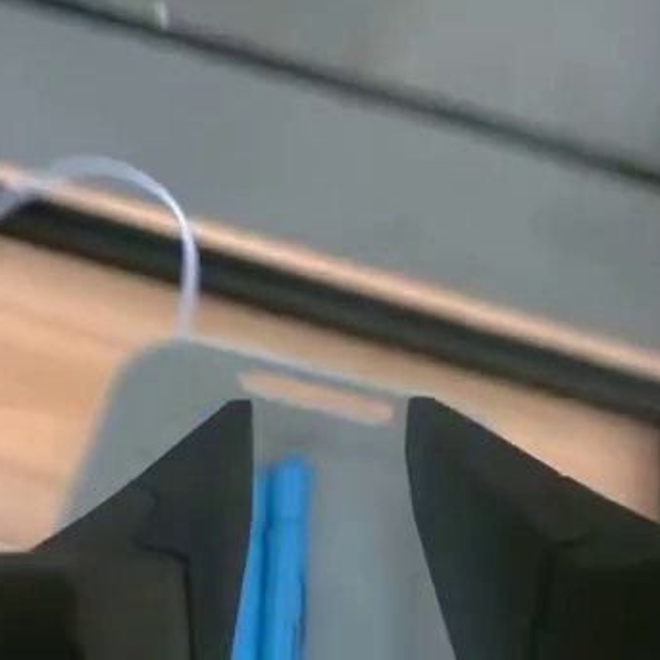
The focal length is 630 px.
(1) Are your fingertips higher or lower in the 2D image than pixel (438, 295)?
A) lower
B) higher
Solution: A
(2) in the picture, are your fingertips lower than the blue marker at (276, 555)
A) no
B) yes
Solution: A
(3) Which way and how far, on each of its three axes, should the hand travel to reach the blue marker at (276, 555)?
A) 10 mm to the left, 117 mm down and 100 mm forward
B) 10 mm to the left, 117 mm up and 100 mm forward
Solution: A
